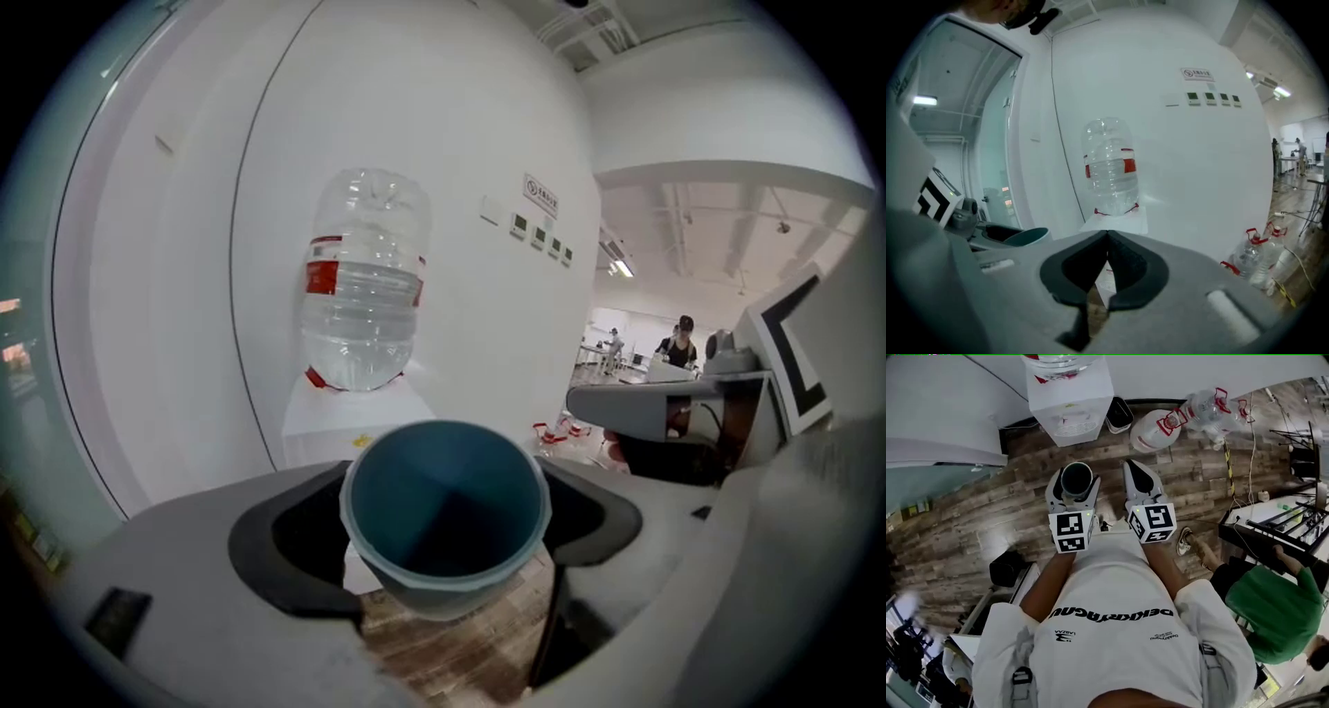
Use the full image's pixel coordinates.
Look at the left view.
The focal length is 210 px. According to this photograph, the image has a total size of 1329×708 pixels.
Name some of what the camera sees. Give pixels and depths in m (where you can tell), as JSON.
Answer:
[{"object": "clear water bottle", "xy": [364, 283]}, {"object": "cup", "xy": [446, 514], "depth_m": 0.104}]

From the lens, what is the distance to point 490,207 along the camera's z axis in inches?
26.74

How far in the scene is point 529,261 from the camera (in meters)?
0.85

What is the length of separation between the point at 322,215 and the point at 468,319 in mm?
566

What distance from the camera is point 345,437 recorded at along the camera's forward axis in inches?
13.37

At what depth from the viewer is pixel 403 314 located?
393mm

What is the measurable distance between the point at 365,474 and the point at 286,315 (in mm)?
553

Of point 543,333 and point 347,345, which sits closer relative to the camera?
point 347,345

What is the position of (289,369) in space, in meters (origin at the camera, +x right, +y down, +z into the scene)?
(-0.416, 0.042, 0.492)

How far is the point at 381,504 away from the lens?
8.4 centimetres

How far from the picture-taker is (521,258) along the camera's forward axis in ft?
2.68

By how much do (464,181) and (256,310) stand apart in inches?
29.58

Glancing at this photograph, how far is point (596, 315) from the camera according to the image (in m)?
5.27

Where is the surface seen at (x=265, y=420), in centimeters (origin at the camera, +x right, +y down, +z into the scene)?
(-51.3, 19.2, 47.8)

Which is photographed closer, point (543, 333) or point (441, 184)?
point (441, 184)

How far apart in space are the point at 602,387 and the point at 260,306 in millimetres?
650

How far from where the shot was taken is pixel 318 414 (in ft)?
1.15
